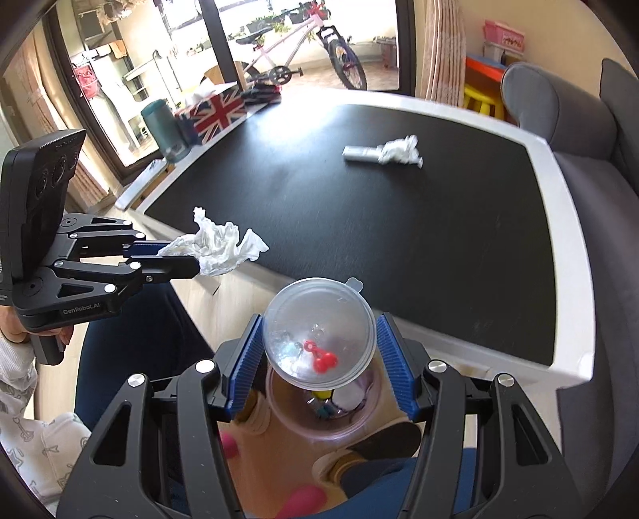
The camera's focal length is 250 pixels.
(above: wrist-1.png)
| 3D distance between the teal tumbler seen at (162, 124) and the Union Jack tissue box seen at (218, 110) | 14 centimeters. |
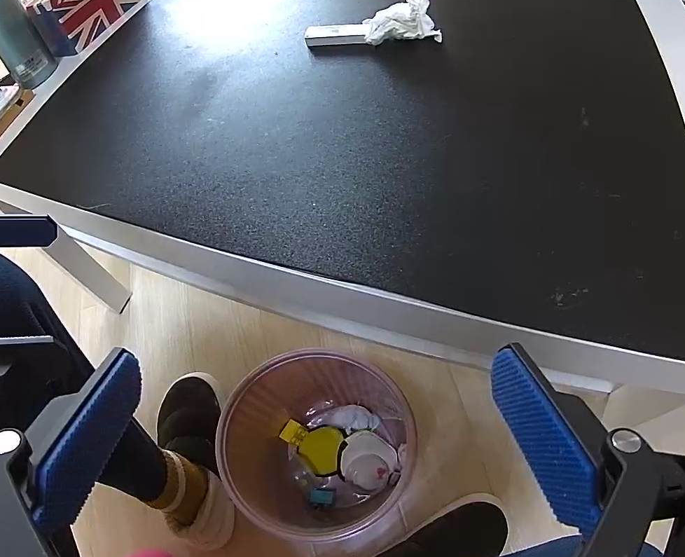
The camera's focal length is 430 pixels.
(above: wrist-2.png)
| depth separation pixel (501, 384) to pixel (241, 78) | 22 centimeters. |
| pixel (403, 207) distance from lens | 24 centimeters. |
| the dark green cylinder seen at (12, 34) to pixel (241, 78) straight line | 35 centimeters. |
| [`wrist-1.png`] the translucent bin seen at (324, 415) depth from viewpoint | 52 centimeters. |
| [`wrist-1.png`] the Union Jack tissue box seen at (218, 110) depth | 47 centimeters. |
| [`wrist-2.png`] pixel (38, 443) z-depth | 7 centimeters. |
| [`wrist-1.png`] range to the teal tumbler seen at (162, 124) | 39 centimeters. |
